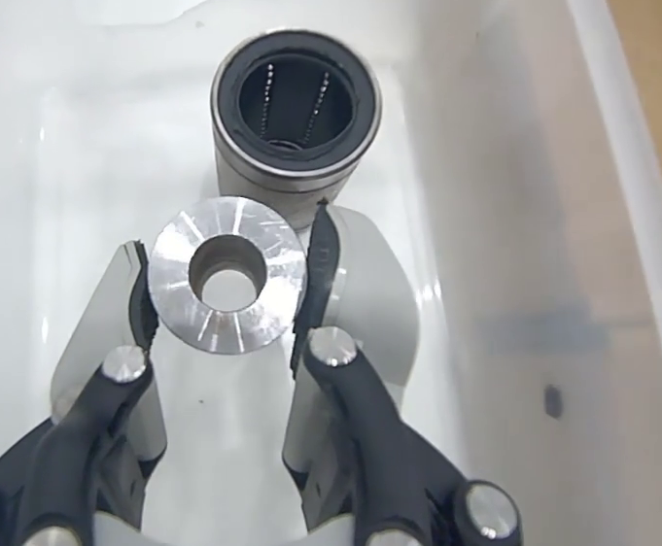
Input: whats closer to the camera point (x=164, y=55) or the cylindrical bearing @ (x=296, y=123)
Output: cylindrical bearing @ (x=296, y=123)
Input: Say which is nearer to the lens: point (x=477, y=70) or point (x=544, y=221).
Output: point (x=544, y=221)
Input: Does point (x=42, y=5) fall at a range of less than 0.075 meters from the camera?
Output: no
Input: Q: distance between point (x=134, y=297) and the cylindrical bearing @ (x=296, y=123)? Give it in m.
Output: 0.087
Input: Out of point (x=134, y=297) and point (x=549, y=305), which is closer in?
Output: point (x=134, y=297)
Input: If I'm looking through this camera, how far away is point (x=283, y=281)? Give it in m.
Output: 0.111
Input: I need the actual distance from point (x=477, y=70) to point (x=549, y=305), not the on-screen one. Give it in m.
Output: 0.084
